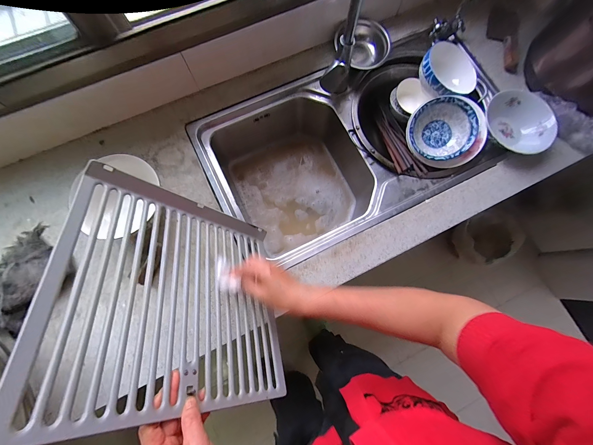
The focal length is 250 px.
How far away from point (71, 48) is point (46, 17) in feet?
0.63

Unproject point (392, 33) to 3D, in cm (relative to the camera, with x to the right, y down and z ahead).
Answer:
(27.4, -53.9, 72.6)

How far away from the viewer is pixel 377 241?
566mm

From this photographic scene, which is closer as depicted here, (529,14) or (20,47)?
(20,47)

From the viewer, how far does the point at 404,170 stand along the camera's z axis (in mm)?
617

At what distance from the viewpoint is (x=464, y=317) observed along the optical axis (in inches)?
12.63

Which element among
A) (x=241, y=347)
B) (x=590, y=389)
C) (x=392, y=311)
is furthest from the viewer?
(x=241, y=347)

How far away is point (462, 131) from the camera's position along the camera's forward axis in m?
0.62

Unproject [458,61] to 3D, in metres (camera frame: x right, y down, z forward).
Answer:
(0.427, -0.425, 0.673)

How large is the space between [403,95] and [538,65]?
1.114ft

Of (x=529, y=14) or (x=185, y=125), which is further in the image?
(x=529, y=14)

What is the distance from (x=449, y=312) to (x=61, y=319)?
2.000 ft

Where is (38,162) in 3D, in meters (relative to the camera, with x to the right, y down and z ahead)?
(-0.603, -0.139, 0.595)

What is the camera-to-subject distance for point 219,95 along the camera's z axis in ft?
2.12

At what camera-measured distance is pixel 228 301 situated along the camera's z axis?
1.405 ft

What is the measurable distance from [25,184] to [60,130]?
0.15 m

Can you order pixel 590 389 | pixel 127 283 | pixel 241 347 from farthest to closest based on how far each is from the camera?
pixel 127 283 → pixel 241 347 → pixel 590 389

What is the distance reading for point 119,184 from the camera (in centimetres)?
38.7

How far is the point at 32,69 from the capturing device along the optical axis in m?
0.45

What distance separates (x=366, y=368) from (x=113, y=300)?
54.6 centimetres

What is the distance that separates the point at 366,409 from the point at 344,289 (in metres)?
0.17

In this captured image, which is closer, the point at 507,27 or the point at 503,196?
the point at 503,196

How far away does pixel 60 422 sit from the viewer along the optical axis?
0.732 feet
